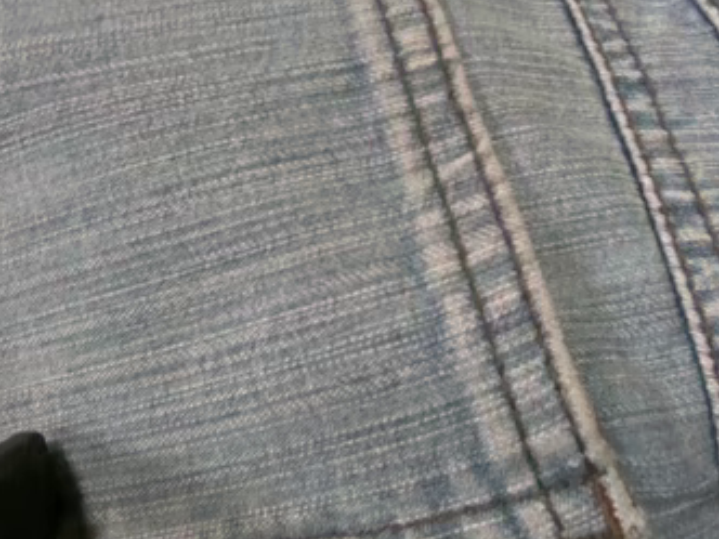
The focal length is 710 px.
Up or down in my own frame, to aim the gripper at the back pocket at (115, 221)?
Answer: Go up.
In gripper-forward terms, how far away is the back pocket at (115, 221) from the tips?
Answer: Approximately 3.3 cm.
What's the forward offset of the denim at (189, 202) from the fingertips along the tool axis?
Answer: About 3.6 cm, forward only.
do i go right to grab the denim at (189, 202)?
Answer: no
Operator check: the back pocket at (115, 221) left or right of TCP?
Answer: Looks like left.
